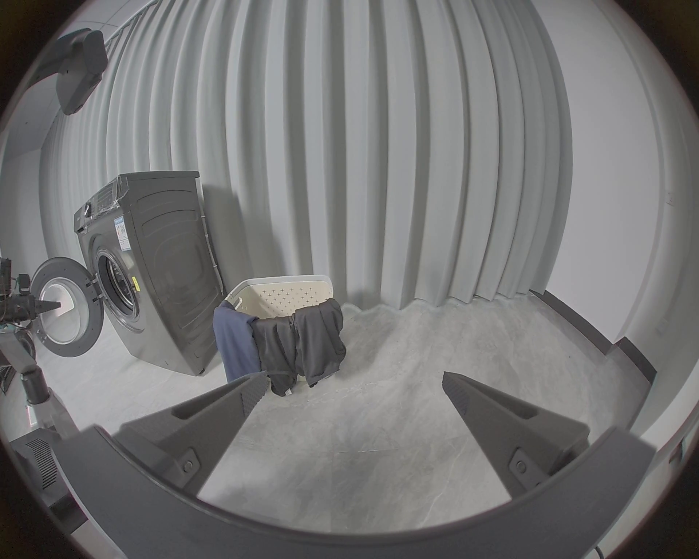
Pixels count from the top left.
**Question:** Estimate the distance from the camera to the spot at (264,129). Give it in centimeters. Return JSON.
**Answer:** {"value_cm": 73.6}

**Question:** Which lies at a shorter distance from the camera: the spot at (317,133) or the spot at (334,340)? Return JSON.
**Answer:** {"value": "spot at (334,340)"}

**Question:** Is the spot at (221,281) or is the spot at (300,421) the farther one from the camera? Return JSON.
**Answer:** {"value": "spot at (221,281)"}

